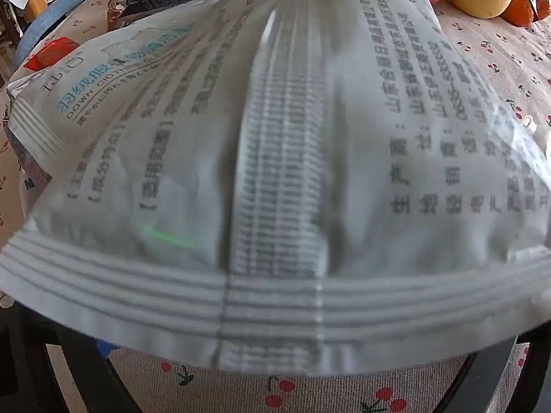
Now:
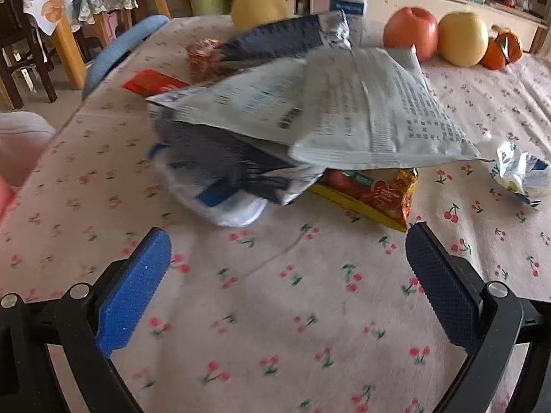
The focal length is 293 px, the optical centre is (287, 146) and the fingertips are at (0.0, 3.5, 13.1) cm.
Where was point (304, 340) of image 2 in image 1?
out of view
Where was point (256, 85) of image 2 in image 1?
[117, 47]
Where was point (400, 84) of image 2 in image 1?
[381, 17]
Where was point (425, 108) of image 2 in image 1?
[447, 74]
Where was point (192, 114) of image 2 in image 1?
[20, 112]
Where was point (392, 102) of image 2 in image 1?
[341, 62]
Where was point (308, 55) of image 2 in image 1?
out of view
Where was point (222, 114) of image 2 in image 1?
[43, 111]
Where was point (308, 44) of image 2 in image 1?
out of view
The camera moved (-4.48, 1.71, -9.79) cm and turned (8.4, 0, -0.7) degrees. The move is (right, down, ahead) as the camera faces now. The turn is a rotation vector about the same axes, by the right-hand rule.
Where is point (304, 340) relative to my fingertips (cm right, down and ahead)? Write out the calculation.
Same point in image 1: out of view, so can't triangulate
Depth ≈ 13.6 cm
Right of the camera ≈ 0.9 cm
Down from the camera ≈ 10.7 cm
Offset = (right, down, depth) − fingertips = (0.9, 10.7, 13.6) − (0.0, 3.5, 13.1) = (0.9, 7.2, 0.5) cm
If I closed now, would that point be between the fingertips? no
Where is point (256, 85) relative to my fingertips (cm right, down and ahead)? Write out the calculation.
Same point in image 1: (117, 47)
Lens distortion: too large to triangulate
Depth ≈ 19.7 cm
Right of the camera = (x − centre x) × depth ÷ focal length = (256 − 287) × 19.7 ÷ 293 = -2.1 cm
Down from the camera = (y − centre y) × depth ÷ focal length = (85 − 146) × 19.7 ÷ 293 = -4.1 cm
Offset = (right, down, depth) − fingertips = (-2.1, -4.1, 19.7) − (0.0, 3.5, 13.1) = (-2.1, -7.6, 6.6) cm
If I closed now, would that point be between the fingertips? no
